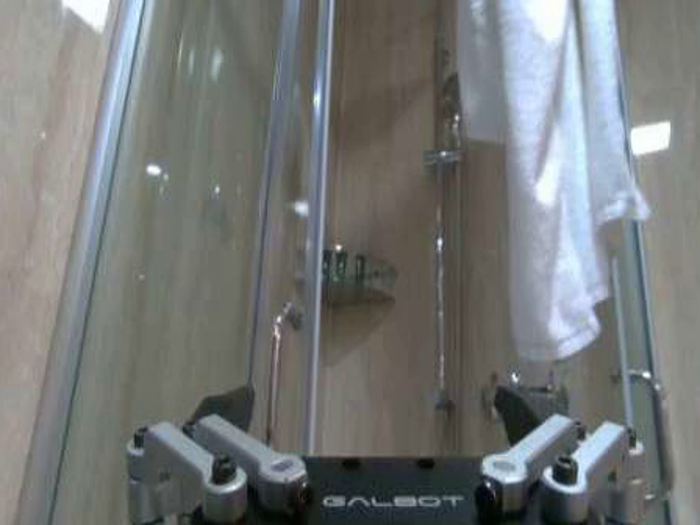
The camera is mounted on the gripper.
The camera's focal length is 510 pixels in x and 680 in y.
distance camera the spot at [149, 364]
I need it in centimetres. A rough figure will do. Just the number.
75

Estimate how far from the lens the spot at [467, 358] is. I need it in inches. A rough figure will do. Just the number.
56

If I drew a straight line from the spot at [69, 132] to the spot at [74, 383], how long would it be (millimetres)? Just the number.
326

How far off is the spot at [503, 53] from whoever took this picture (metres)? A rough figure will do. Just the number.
0.66

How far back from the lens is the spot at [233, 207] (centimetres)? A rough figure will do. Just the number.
75

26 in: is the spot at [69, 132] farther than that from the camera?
Yes.

